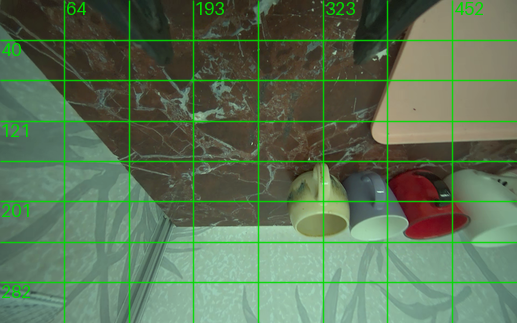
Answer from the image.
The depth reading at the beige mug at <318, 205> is 26.9 cm.
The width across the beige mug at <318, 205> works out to 9.5 cm.
